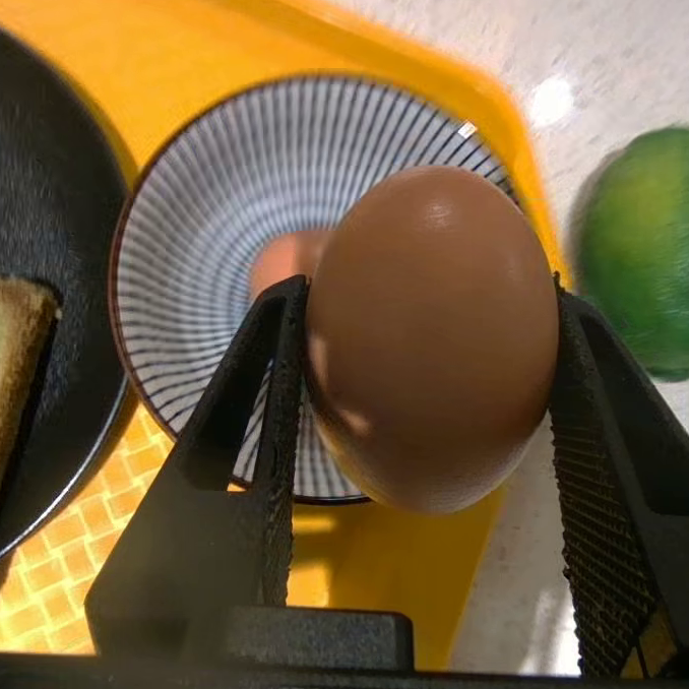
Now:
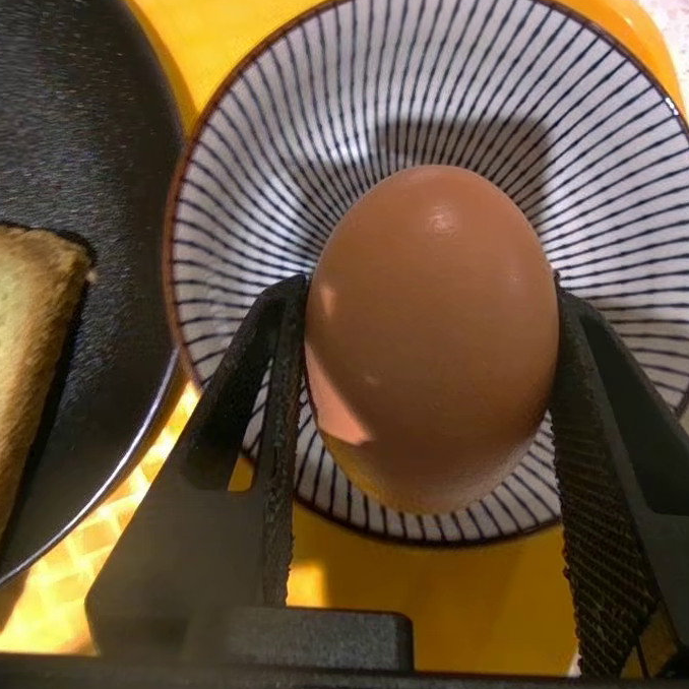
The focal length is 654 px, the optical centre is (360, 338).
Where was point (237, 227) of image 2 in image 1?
[167, 267]
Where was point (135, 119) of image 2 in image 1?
[90, 188]
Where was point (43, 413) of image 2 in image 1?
[20, 422]
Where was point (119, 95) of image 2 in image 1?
[77, 170]
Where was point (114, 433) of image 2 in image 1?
[78, 436]
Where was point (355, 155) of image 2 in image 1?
[260, 209]
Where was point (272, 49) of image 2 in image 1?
[184, 136]
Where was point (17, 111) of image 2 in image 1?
out of view
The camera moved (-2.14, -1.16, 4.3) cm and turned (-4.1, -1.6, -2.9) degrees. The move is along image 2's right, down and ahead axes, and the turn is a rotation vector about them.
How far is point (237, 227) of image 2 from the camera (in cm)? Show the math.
In image 1: (167, 267)
Lens distortion: small
Corrected for the turn = (167, 267) rotated by (4.1, 1.6, 2.9) degrees = (190, 211)
Disparity in x = 190 − 237 = -47 px
Pixels from centre = 190 − 360 = -170 px
Depth = (focal length × move right − pixels from centre × move ahead) / disparity = (654 × (-2.14) − (-170) × 4.3) / (-47) = (-1399.56 − (-731)) / (-47) = -668.56 / (-47) = 14.2 cm
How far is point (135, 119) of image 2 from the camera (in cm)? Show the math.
In image 1: (90, 188)
Lens distortion: small
Corrected for the turn = (90, 188) rotated by (4.1, 1.6, 2.9) degrees = (115, 127)
Disparity in x = 115 − 135 = -20 px
Pixels from centre = 115 − 360 = -245 px
Depth = (focal length × move right − pixels from centre × move ahead) / disparity = (654 × (-2.14) − (-245) × 4.3) / (-20) = (-1399.56 − (-1053.5)) / (-20) = -346.06 / (-20) = 17.3 cm
